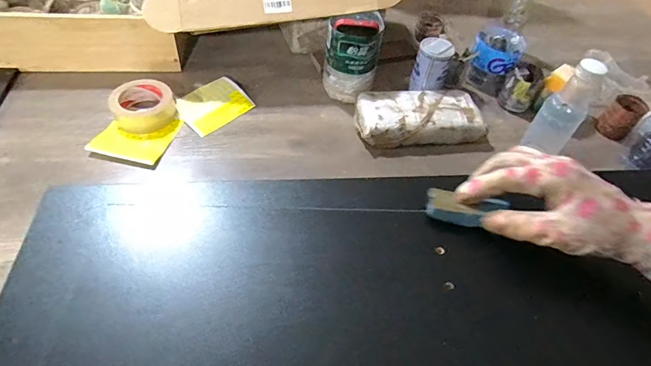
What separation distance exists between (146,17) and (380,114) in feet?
1.54

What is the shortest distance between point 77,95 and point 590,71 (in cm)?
91.1

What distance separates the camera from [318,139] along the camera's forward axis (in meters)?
0.75

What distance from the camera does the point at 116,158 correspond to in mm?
670

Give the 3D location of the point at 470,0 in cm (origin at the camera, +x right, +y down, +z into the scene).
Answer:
(44.1, -55.6, 118.2)

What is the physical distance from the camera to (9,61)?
0.78 m

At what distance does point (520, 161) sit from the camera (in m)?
0.34

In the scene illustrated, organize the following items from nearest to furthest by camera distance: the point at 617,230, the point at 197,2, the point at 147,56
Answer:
the point at 617,230 → the point at 197,2 → the point at 147,56

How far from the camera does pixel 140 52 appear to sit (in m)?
0.79

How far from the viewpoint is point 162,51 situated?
797mm

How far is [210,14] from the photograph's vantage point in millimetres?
723

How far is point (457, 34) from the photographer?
1.01 meters

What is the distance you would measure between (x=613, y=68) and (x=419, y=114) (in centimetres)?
63.0

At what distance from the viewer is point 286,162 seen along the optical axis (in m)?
0.70

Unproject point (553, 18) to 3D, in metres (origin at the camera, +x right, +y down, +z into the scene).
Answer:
(0.754, -0.547, 1.297)

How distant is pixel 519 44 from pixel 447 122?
0.29 meters

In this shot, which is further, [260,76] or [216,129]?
[260,76]

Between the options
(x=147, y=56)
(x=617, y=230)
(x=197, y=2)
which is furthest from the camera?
(x=147, y=56)

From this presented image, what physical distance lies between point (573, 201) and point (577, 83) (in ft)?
1.42

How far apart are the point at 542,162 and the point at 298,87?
0.59 meters

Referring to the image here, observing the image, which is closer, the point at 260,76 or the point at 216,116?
the point at 216,116

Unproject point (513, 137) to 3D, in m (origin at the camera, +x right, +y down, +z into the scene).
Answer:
(0.380, -0.093, 0.806)

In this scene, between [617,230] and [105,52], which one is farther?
[105,52]
